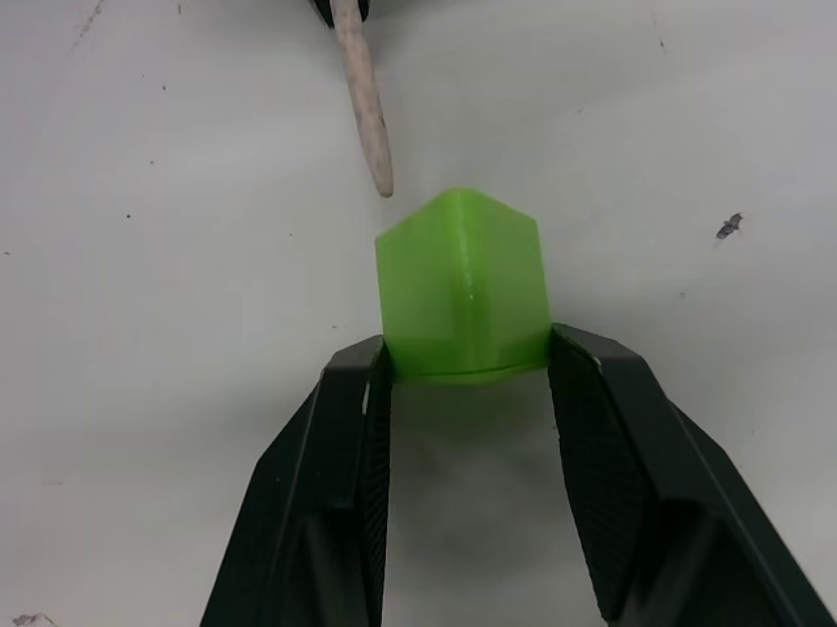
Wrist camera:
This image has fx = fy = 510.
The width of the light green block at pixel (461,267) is 3.0 centimeters.
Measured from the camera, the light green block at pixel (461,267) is 7.8 centimeters away.
